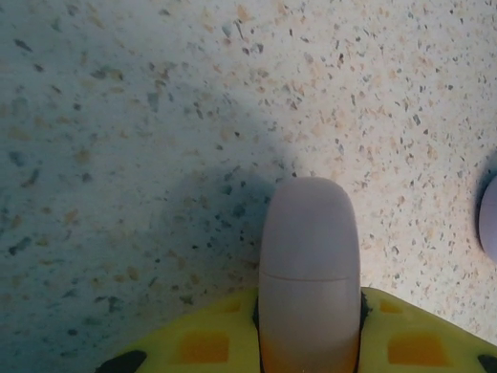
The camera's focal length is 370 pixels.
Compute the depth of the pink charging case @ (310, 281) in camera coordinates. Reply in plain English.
7.1 cm or so.

